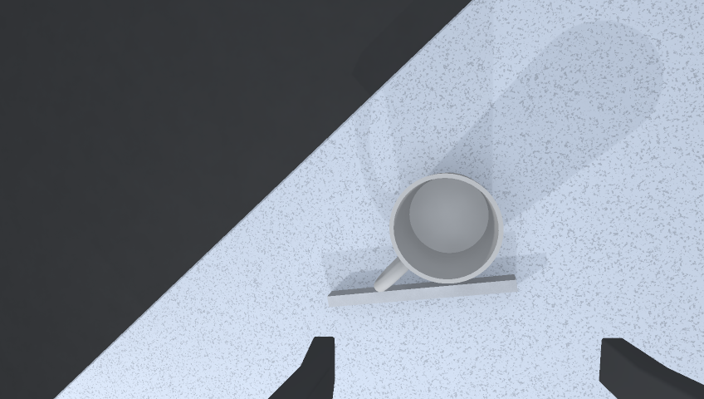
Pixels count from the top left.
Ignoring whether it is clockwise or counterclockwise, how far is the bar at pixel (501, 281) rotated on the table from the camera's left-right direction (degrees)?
10°
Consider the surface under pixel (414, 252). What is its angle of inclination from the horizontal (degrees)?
86°
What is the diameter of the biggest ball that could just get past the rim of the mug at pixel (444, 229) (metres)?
0.074 m
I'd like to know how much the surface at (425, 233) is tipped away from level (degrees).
0°
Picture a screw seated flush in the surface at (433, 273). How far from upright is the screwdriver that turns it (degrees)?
85°
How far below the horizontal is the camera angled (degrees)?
74°
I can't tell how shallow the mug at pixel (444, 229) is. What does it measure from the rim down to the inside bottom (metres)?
0.061 m
